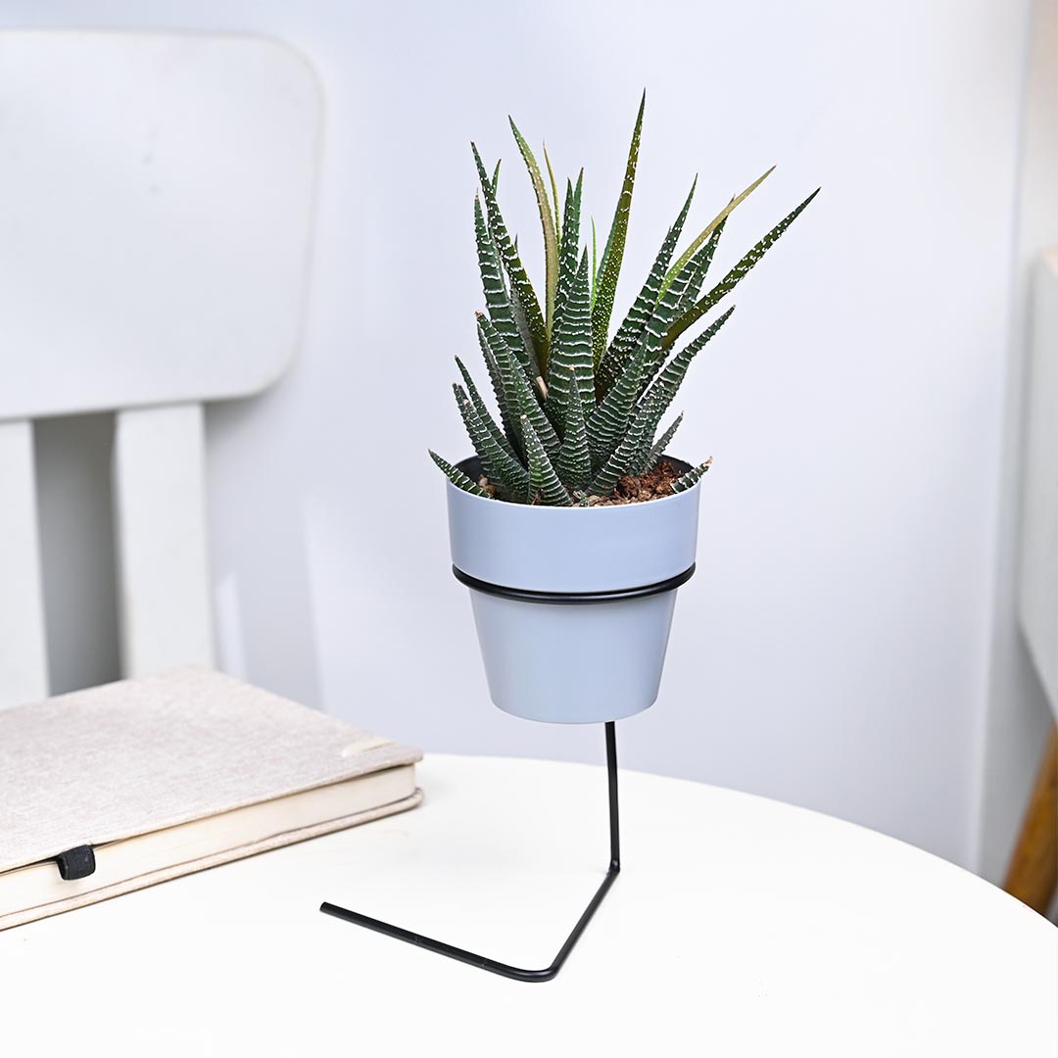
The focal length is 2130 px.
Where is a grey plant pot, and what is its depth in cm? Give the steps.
Pixel: (571, 599)
Opposite edges: (447, 485), (660, 677)
Apparent span = √((660 - 447)² + (677 - 485)²) = 287 px
True span ≈ 10.6 cm
Depth = focal length · true span / apparent span = 2130 · 10.6 / 287 = 78.7 cm
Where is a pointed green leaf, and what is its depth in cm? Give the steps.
Pixel: (615, 249)
Opposite edges: (596, 360), (645, 92)
Apparent span = √((645 - 596)² + (360 - 92)²) = 272 px
True span ≈ 10.5 cm
Depth = focal length · true span / apparent span = 2130 · 10.5 / 272 = 82.2 cm
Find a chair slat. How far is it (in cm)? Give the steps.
Pixel: (162, 538)
Opposite edges: (158, 408), (164, 666)
Apparent span = √((164 - 158)² + (666 - 408)²) = 258 px
True span ≈ 14.8 cm
Depth = focal length · true span / apparent span = 2130 · 14.8 / 258 = 122.2 cm
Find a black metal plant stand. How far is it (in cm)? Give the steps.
Pixel: (493, 962)
Opposite edges: (419, 947), (620, 841)
Apparent span = √((620 - 419)² + (947 - 841)²) = 227 px
True span ≈ 8.6 cm
Depth = focal length · true span / apparent span = 2130 · 8.6 / 227 = 80.7 cm
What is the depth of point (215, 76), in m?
1.16
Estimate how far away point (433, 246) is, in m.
1.30
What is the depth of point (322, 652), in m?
1.36
